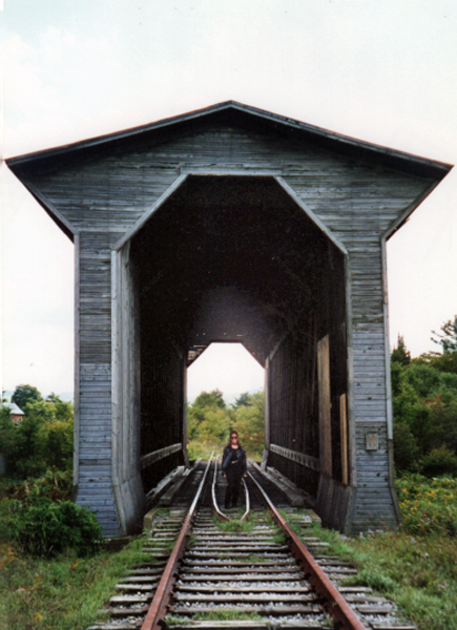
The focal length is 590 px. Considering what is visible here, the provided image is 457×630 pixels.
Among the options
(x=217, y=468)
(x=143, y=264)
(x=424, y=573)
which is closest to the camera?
(x=424, y=573)

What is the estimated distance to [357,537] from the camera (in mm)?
8891

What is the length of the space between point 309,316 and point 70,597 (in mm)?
8786

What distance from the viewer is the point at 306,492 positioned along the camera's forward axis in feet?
45.0

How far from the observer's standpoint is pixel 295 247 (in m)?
12.9

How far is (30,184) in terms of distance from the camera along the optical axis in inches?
380

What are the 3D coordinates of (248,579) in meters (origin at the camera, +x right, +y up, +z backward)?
(0.21, -2.72, -6.06)

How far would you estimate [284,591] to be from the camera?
225 inches

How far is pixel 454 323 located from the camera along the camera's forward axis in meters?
46.1

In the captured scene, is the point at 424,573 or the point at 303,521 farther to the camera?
the point at 303,521

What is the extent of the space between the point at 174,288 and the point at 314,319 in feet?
15.2

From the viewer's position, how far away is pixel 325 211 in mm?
9828

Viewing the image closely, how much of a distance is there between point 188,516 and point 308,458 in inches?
184

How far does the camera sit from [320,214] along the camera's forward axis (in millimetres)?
9828

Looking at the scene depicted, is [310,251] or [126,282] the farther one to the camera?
[310,251]

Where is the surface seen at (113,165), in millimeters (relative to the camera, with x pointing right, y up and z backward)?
(-1925, 2516, -9891)

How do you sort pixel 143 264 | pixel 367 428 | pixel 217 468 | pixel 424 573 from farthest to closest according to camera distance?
pixel 217 468, pixel 143 264, pixel 367 428, pixel 424 573

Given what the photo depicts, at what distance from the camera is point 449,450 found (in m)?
20.2

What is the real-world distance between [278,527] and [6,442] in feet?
44.9

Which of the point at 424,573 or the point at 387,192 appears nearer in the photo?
the point at 424,573

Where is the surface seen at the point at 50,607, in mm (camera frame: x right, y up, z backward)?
(-1593, -2626, -5281)

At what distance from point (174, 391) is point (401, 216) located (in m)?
14.2

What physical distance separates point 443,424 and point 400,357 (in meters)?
19.0
